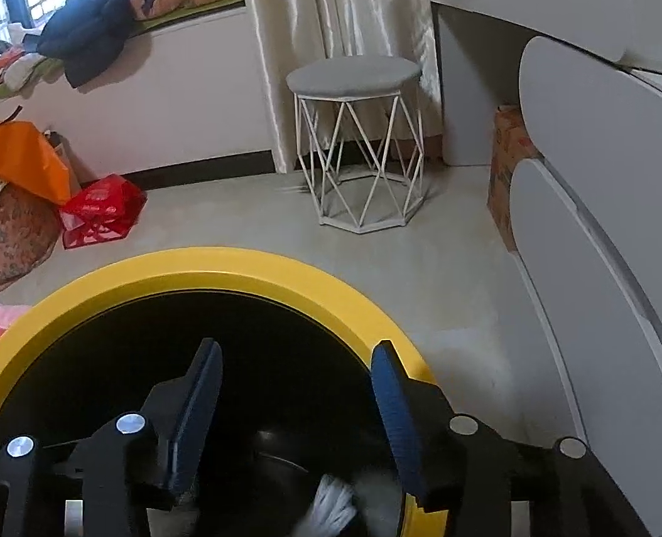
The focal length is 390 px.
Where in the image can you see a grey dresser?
[645,283]

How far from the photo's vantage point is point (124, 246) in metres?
1.22

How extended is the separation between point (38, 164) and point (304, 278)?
148.9 centimetres

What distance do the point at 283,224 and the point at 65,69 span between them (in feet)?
3.54

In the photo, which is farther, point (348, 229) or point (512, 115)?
point (348, 229)

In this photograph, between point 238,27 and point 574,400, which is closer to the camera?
point 574,400

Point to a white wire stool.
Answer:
[353,138]

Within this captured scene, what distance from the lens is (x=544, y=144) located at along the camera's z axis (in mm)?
470

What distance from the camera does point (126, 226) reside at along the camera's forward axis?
128.6cm

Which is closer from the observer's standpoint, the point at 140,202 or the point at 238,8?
the point at 238,8

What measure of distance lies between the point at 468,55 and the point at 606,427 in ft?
3.60

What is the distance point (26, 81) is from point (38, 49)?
0.15 meters

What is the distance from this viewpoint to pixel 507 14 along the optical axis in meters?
0.47

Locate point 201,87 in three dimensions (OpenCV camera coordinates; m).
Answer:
(-0.447, -0.641, 1.202)

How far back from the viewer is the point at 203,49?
3.619 feet

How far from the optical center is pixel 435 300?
88.3 cm

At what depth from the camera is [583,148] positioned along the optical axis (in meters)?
0.36

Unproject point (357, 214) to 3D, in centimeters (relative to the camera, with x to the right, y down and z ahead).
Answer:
(7.8, -15.8, 113.5)

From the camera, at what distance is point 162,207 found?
4.503 feet
